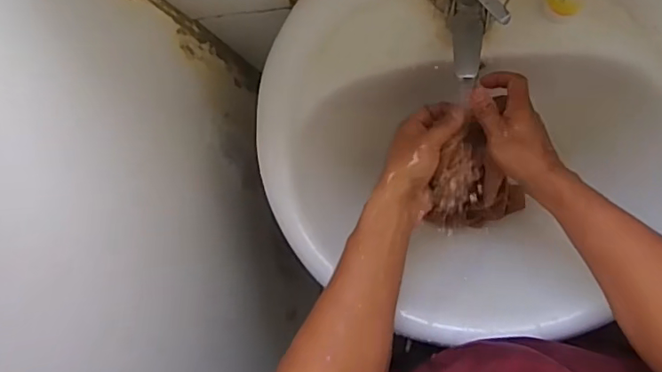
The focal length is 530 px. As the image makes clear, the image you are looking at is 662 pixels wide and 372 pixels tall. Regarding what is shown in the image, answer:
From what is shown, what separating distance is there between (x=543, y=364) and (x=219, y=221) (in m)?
0.437

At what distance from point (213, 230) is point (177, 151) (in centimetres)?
11.6

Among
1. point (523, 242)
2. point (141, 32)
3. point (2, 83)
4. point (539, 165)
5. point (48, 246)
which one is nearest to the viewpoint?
point (2, 83)

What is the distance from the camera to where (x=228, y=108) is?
0.725m

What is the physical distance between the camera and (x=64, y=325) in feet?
1.395

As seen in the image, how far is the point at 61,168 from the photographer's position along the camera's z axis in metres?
0.427

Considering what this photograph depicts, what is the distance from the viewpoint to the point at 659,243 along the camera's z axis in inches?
15.26

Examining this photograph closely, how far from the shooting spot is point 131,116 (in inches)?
20.63

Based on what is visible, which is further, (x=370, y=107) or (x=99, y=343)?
(x=370, y=107)

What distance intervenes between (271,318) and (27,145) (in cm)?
44.4

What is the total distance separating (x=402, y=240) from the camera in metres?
0.503

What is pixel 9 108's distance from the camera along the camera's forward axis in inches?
14.86

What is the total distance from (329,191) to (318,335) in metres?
0.171

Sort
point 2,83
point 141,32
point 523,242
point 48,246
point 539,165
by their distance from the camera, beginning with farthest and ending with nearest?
point 523,242
point 141,32
point 539,165
point 48,246
point 2,83

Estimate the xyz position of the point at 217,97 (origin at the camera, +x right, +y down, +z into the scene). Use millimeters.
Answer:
(-143, -116, 701)

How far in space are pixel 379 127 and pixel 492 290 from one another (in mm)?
213

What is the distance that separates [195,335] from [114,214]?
0.549 feet

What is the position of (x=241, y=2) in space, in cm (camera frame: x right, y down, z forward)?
(-9.9, -20.8, 59.8)

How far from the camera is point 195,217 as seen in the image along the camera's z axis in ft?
2.096

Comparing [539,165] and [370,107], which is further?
[370,107]

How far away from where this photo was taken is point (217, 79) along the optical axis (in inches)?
27.69

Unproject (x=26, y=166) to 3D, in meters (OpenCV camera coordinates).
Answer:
(-0.203, -0.016, 0.394)

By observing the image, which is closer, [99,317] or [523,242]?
[99,317]
